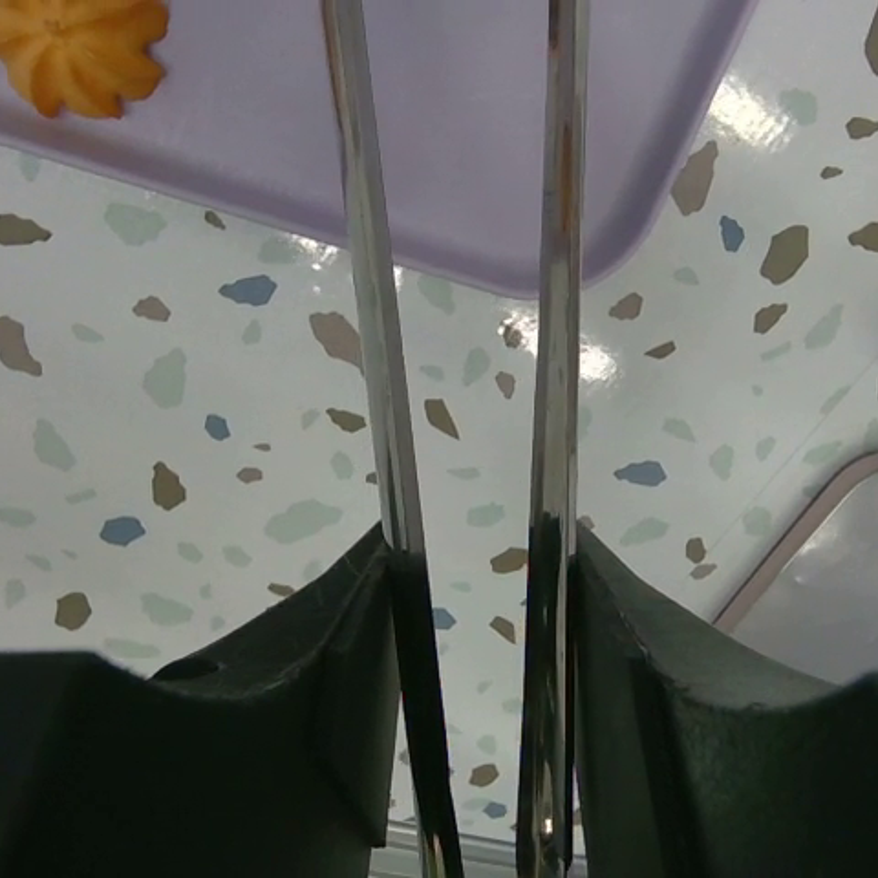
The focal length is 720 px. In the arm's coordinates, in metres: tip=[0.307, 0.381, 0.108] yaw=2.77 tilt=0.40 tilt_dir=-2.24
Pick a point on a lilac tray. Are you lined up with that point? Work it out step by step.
Lilac tray: at (233, 136)
Spot straight below the gripper: (449, 365)
Gap right in the image ≈ -0.055 m
Gap up in the image ≈ 0.070 m
Image right, in the arm's axes = (cos(yaw), sin(yaw)) = (cos(2.77), sin(2.77)) = (-0.932, 0.363)
Image up, in the arm's axes = (-sin(yaw), cos(yaw)) = (-0.363, -0.932)
Move = gap right · image right + gap up · image up = -0.055 · (-0.932, 0.363) + 0.070 · (-0.363, -0.932) = (0.026, -0.085) m
Target = tip + move = (0.307, 0.381) + (0.026, -0.085) = (0.333, 0.296) m
Distance to move = √(0.026² + (-0.085)²) = 0.089 m
Lined up (within 0.02 m)? 0.089 ≥ 0.02, so no
